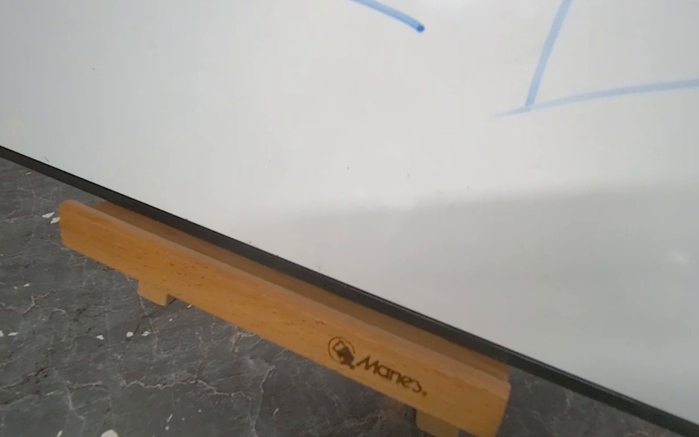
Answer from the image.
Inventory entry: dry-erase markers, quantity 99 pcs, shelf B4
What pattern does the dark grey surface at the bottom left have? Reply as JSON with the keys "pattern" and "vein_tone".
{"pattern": "marble-like veins and speckles", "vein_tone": "light"}
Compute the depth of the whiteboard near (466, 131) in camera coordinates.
approximately 4.4 in
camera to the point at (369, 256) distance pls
approximately 5.6 in
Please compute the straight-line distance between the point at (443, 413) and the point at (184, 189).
approximately 5.1 in
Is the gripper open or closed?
Can't tell, no gripper in view
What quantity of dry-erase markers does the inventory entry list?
99 pcs
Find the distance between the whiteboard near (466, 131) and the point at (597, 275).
approximately 2.2 in
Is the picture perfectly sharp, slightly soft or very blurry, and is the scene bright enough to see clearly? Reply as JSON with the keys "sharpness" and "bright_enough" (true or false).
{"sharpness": "slightly soft", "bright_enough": true}
